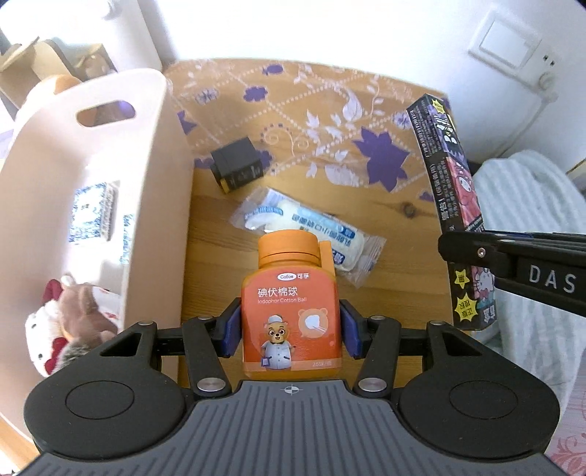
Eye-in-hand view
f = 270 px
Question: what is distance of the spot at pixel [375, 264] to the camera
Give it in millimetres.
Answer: The depth is 266 millimetres.

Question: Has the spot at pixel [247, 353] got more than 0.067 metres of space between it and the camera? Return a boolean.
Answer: True

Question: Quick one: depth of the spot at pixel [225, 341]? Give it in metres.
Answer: The camera is 0.098 metres from the spot at pixel [225, 341].

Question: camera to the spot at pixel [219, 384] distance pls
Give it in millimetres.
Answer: About 62 millimetres from the camera.

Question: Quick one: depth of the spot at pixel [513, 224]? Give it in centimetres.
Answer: Looks like 28.6 centimetres.

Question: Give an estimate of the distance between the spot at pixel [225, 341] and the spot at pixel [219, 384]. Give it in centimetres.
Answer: Estimated: 3.6 centimetres.

